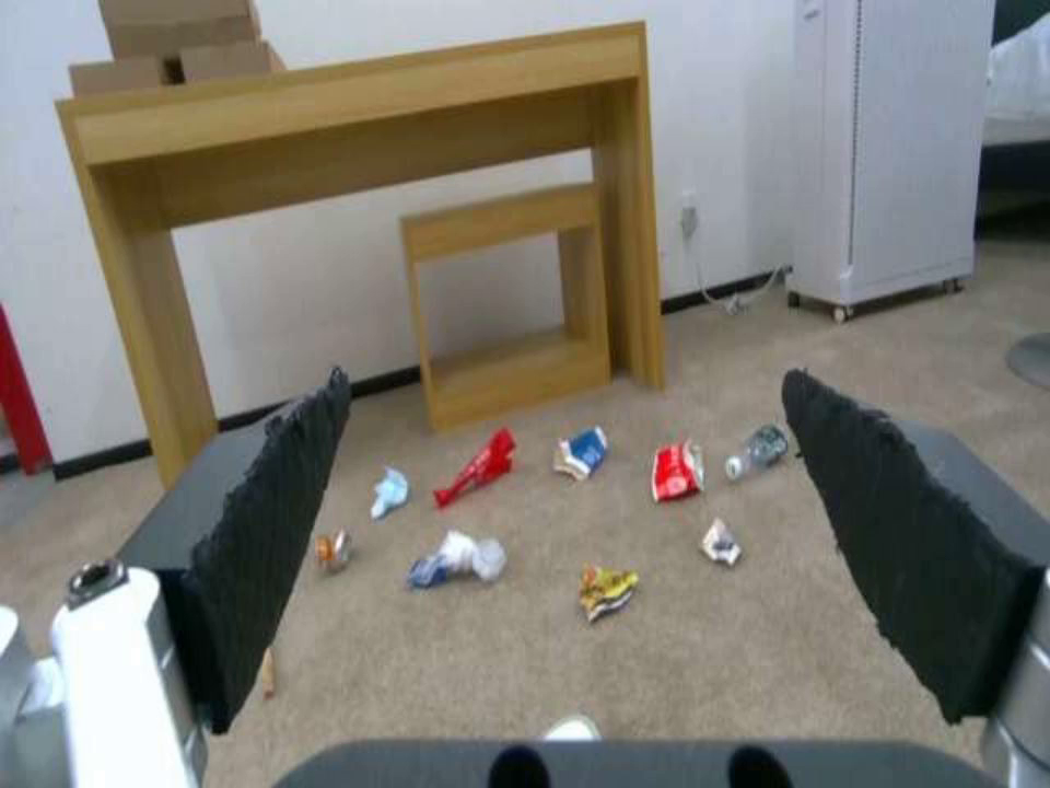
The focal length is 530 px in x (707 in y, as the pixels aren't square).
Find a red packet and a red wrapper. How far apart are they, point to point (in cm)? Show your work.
Red packet: pixel (676, 463), depth ≈ 113.2 cm
Red wrapper: pixel (490, 463), depth ≈ 125.6 cm
Difference across the image ≈ 41.0 cm
Depth difference = 125.6 − 113.2 = 12.4 cm
Straight-line distance = √(difference across the image² + depth difference²) = √(41.0² + 12.4²) = 42.8 cm
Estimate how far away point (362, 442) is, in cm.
159.7
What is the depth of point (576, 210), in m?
1.571
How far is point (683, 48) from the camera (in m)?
2.048
